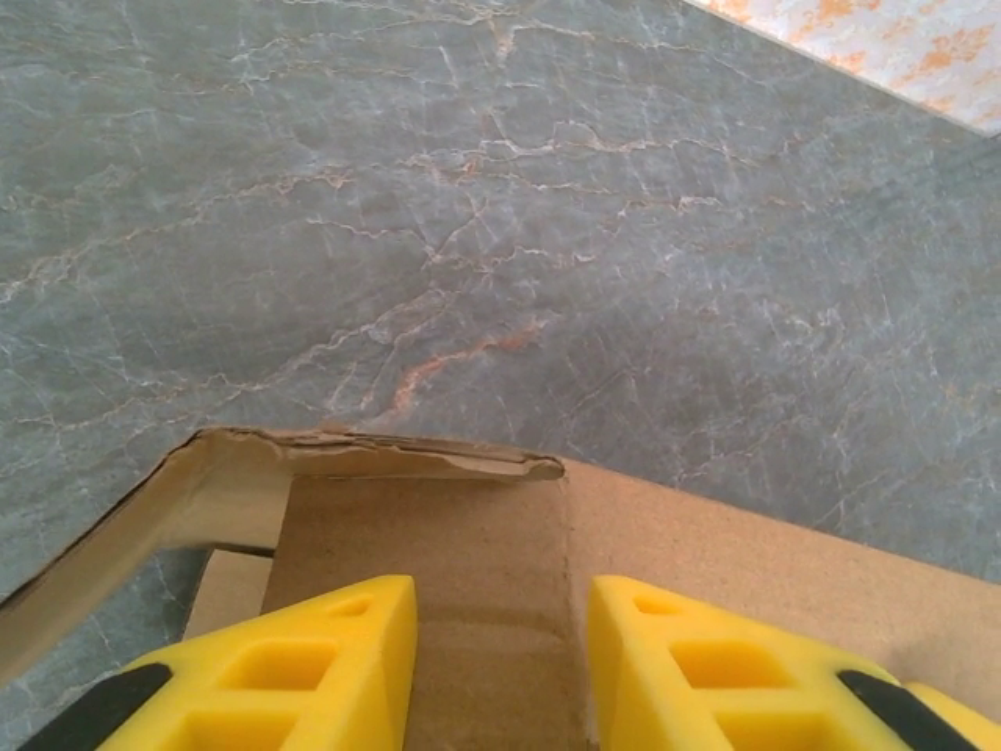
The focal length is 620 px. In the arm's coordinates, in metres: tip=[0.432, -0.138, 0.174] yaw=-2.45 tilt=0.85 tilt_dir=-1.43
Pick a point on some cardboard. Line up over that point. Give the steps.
Cardboard: at (502, 532)
Going straight down, the gripper lands at: (500, 604)
Gap right in the image ≈ 0.003 m
Gap up in the image ≈ 0.011 m
Image right, in the arm's axes = (cos(yaw), sin(yaw)) = (cos(-2.45), sin(-2.45)) = (-0.770, -0.638)
Image up, in the arm's axes = (-sin(yaw), cos(yaw)) = (0.638, -0.770)
Move = gap right × image right + gap up × image up = 0.003 × (-0.770, -0.638) + 0.011 × (0.638, -0.770) = (0.005, -0.010) m
Goal = tip + move = (0.432, -0.138) + (0.005, -0.010) = (0.437, -0.148) m
Distance to move = √(0.005² + (-0.010)²) = 0.011 m
Lined up already (within 0.02 m)? 0.011 < 0.02, so yes
